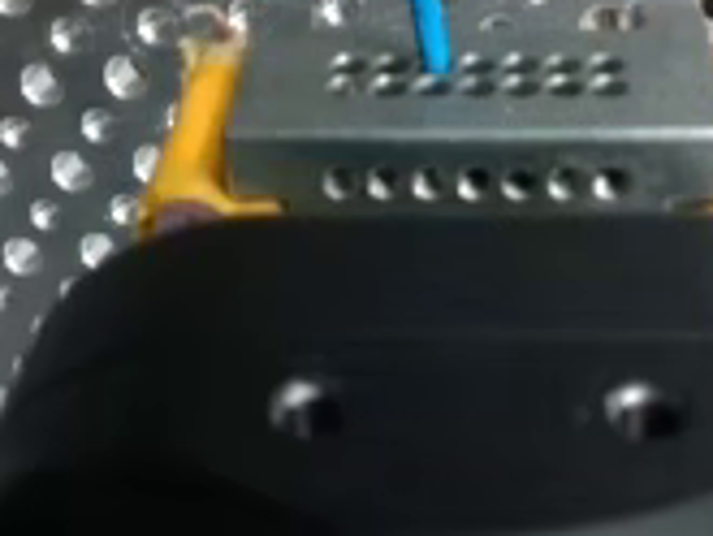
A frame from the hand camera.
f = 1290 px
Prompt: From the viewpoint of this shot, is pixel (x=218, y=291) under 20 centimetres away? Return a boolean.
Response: true

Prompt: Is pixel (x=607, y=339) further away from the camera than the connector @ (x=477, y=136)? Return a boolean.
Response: false

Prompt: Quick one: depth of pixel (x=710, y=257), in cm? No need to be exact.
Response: ~9 centimetres

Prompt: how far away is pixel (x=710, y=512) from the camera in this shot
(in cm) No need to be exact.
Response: ~7 centimetres

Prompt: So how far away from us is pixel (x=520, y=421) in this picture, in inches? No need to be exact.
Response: ~3 inches

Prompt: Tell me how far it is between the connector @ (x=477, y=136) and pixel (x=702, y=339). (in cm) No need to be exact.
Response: ~4 centimetres

